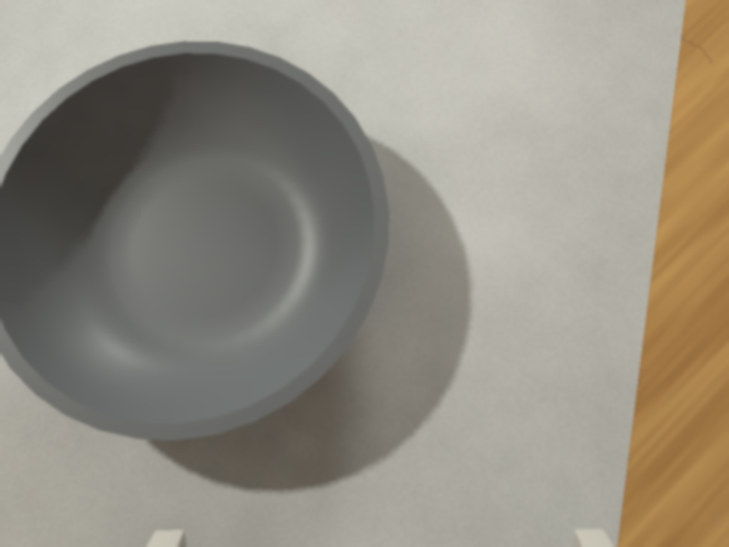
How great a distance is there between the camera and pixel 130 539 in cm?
12.4

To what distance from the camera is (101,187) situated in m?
0.137

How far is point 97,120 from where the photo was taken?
133 millimetres

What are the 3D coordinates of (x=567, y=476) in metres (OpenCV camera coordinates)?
(0.043, 0.043, 0.126)

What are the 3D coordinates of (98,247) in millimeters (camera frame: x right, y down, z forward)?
(-61, -6, 135)

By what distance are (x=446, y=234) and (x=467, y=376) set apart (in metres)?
0.033

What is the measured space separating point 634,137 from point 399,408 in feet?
0.284

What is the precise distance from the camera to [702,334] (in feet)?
0.434

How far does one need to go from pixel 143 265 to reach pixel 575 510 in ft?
0.355

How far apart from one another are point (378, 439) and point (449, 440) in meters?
0.015

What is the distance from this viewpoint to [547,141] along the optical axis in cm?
14.4

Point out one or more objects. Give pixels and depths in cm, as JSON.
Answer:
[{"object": "bowl", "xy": [185, 240], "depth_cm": 13.6}]

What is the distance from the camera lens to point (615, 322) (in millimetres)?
133

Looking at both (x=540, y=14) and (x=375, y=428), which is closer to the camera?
(x=375, y=428)

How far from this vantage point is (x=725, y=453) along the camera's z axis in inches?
4.97

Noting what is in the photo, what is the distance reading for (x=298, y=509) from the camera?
125 mm

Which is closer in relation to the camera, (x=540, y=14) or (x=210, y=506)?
(x=210, y=506)
